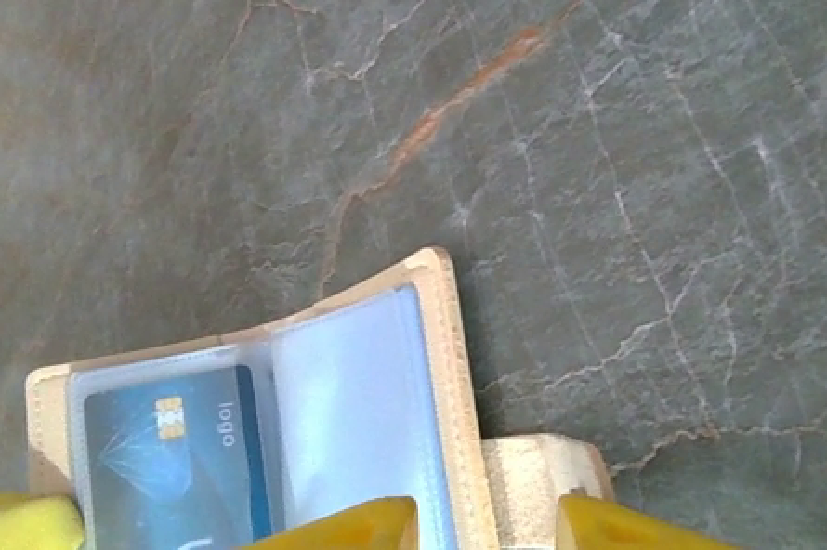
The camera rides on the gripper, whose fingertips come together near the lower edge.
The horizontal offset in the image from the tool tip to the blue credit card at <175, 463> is 8 cm left.
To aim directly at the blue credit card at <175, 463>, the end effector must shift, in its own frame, down.
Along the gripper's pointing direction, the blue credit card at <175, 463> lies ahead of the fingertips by 8 cm.
